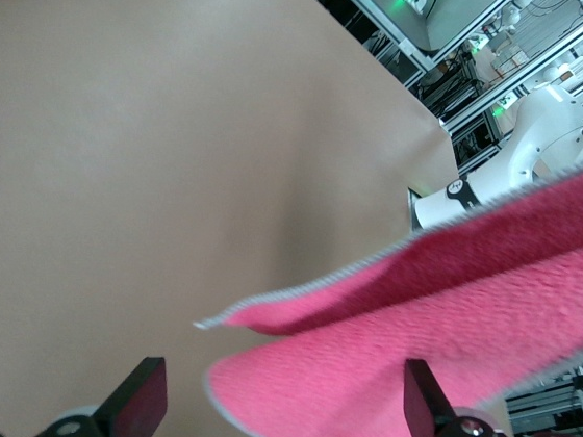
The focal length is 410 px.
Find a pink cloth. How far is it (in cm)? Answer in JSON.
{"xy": [465, 344], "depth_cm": 14.7}
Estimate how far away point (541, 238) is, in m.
0.142
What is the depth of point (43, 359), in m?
0.347
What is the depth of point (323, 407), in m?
0.167
